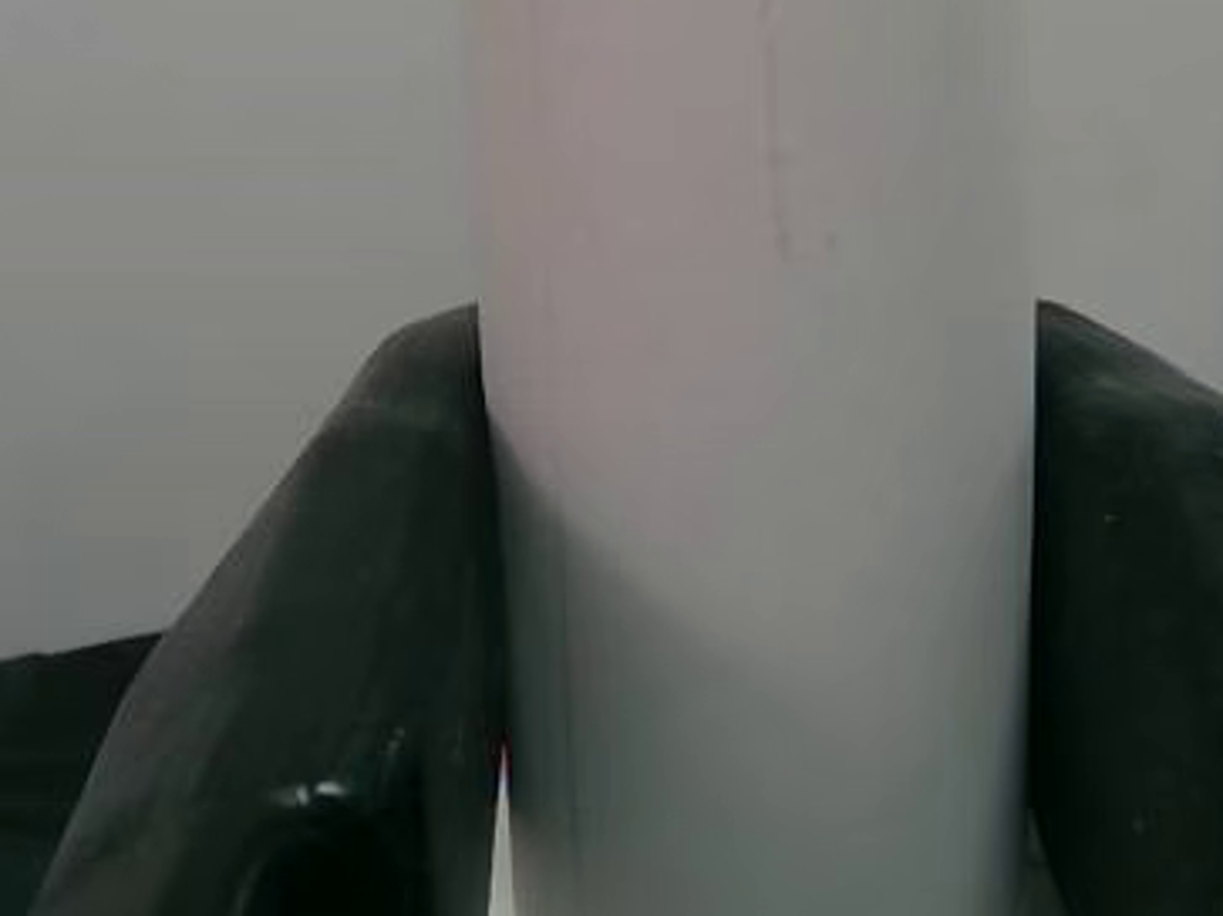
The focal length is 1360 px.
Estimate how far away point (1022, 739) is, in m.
0.078
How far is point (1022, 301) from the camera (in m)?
0.075
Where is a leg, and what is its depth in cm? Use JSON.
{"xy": [759, 308], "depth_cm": 6.8}
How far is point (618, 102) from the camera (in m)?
0.068
